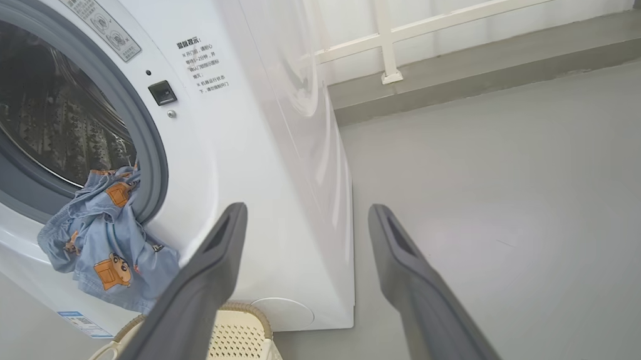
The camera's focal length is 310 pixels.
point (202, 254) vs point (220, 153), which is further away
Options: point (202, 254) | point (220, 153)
point (220, 153)
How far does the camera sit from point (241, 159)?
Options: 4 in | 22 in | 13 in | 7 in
13 in
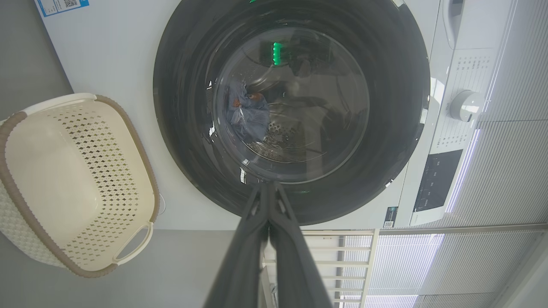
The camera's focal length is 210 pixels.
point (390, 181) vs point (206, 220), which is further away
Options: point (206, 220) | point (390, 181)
point (206, 220)
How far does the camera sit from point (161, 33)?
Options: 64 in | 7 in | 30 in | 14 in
14 in
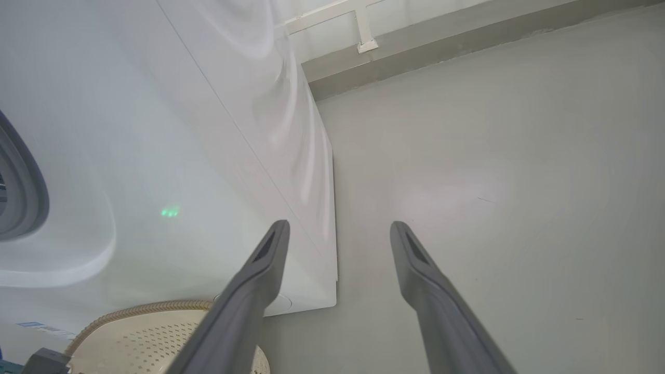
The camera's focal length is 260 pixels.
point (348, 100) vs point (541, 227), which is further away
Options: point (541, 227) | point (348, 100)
point (348, 100)
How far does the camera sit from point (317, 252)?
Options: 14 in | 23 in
14 in
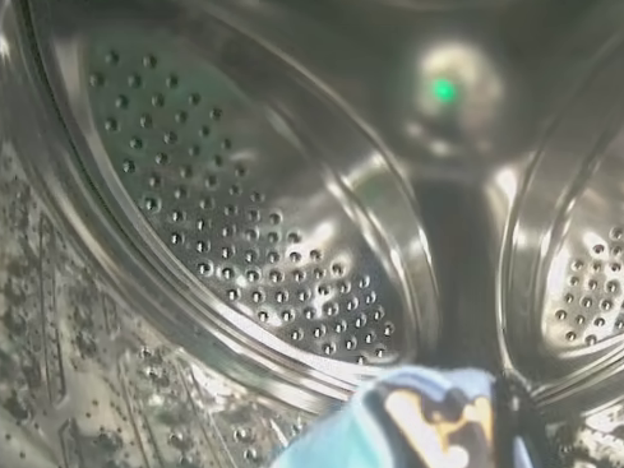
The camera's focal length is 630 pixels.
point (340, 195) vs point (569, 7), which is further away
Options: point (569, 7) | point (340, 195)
point (340, 195)
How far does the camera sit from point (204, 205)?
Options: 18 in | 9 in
18 in
